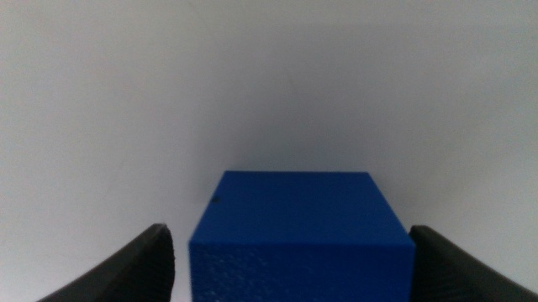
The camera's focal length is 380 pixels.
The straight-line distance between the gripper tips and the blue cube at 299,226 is 0.032m.
